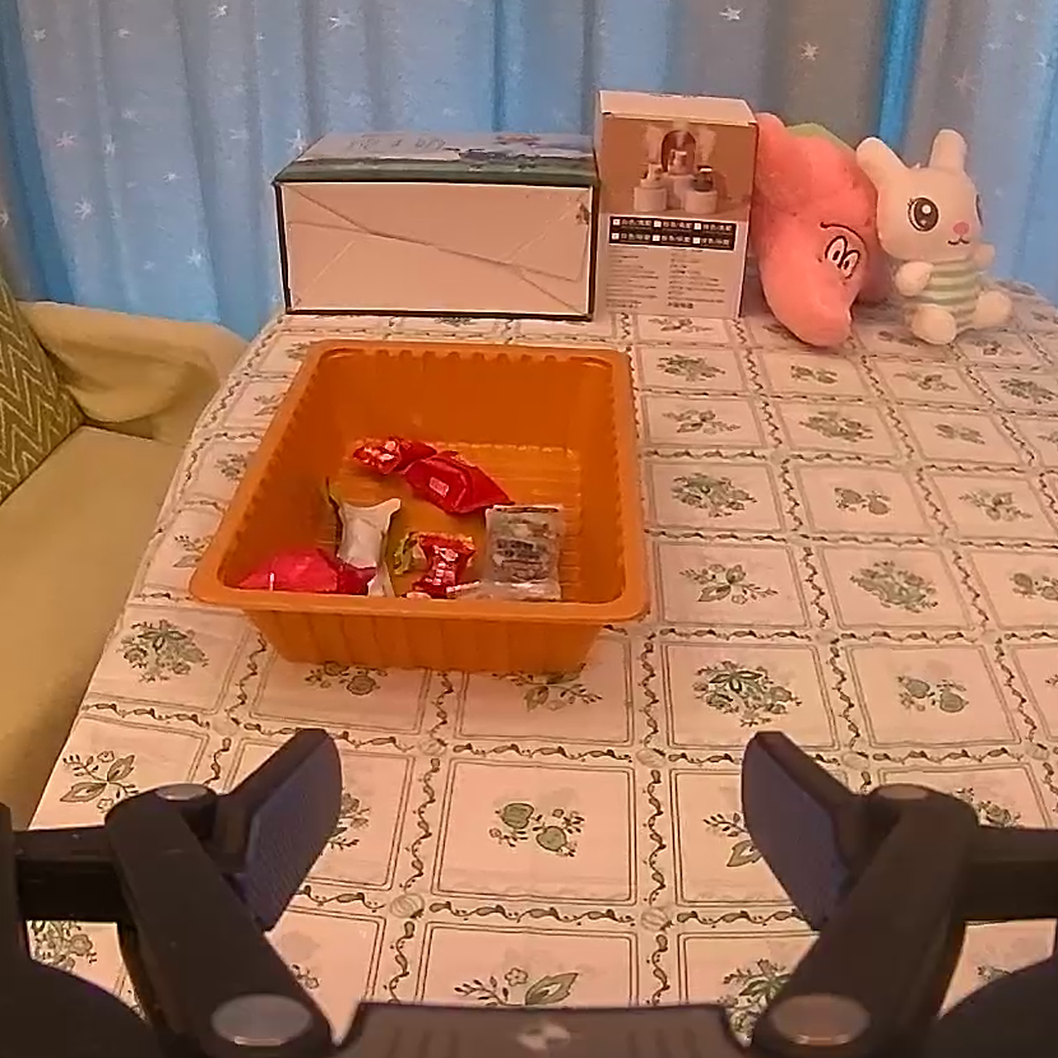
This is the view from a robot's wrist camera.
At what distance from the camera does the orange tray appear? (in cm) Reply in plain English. It's about 46.0 centimeters away.
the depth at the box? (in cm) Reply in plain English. Close to 78.6 centimeters.
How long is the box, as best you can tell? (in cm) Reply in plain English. 27.2 centimeters or so.
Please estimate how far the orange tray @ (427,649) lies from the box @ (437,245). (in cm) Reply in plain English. The distance is about 44.1 centimeters.
